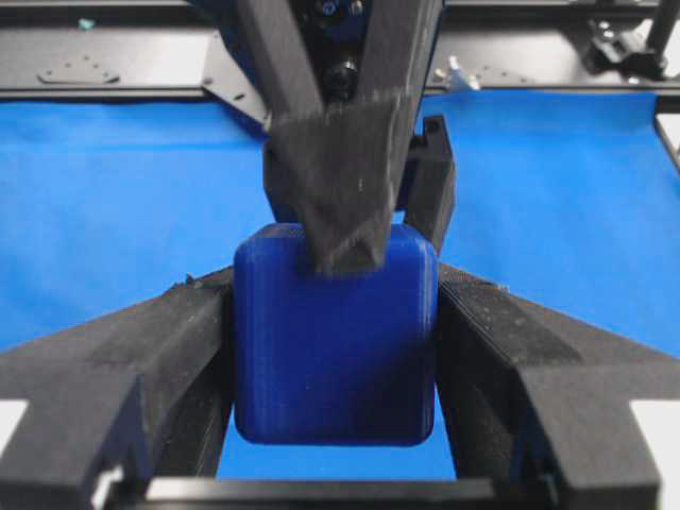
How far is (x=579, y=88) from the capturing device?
61.2 cm

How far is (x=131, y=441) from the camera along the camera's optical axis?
0.288 ft

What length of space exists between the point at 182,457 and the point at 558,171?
49.4cm

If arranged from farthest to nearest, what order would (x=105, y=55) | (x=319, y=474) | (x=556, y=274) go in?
1. (x=105, y=55)
2. (x=556, y=274)
3. (x=319, y=474)

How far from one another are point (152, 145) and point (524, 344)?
51.3cm

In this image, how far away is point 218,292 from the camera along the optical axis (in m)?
0.13

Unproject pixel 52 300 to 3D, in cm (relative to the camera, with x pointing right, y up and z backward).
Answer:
(-19.0, -3.4, -46.4)

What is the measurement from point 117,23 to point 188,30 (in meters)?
0.08

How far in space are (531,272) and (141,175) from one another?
0.31 m

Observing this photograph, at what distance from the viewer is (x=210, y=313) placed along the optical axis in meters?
0.12

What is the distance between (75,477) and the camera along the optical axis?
0.08 meters

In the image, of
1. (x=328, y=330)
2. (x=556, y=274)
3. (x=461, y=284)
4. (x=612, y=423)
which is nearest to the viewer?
(x=612, y=423)

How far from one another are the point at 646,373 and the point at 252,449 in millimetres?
327

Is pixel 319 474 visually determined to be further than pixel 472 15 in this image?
No

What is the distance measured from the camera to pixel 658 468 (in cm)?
7.2

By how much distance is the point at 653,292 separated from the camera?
18.59 inches

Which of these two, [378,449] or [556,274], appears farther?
[556,274]

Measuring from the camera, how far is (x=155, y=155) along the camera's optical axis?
22.26 inches

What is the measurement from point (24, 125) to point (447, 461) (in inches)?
17.63

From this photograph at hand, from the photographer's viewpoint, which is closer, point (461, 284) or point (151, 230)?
point (461, 284)

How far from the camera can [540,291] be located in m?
0.47

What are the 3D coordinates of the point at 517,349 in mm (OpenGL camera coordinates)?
(28, -15, -101)

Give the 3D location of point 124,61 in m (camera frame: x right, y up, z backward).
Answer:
(-0.201, 0.187, -0.666)
